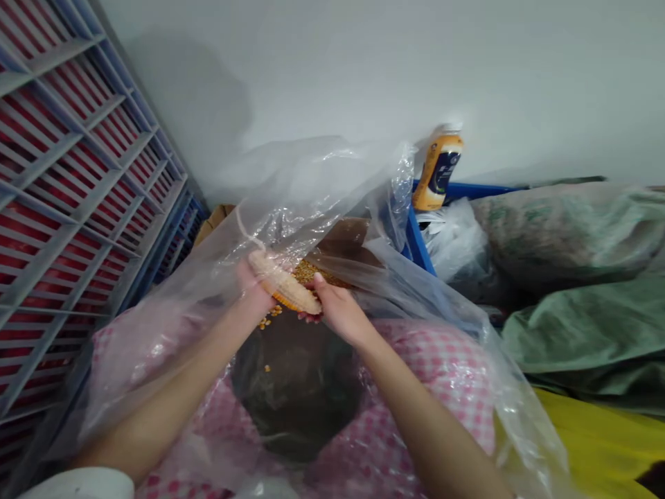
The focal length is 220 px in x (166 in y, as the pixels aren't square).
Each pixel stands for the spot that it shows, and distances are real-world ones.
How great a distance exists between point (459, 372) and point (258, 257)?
29.8cm

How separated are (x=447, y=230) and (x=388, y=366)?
1.331 feet

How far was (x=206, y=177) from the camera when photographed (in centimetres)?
54.2

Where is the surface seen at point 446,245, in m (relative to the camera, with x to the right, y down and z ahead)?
(0.243, -0.012, 0.508)

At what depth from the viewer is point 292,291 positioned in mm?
270

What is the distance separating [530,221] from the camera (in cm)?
47.4

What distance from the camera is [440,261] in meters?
0.50

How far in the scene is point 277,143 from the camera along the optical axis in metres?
0.46

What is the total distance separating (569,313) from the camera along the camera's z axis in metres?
0.36

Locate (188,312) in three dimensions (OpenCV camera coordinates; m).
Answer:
(-0.174, 0.102, 0.242)

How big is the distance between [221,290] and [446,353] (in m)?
0.29

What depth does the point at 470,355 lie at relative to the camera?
280mm

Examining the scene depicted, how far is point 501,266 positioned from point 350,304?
45.6 centimetres

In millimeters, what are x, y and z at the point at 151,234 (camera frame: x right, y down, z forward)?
(-313, -34, 339)

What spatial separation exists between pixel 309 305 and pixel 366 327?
73mm

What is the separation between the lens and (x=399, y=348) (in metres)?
0.33

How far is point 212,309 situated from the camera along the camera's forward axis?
25.3 cm

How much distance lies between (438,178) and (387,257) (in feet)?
0.84
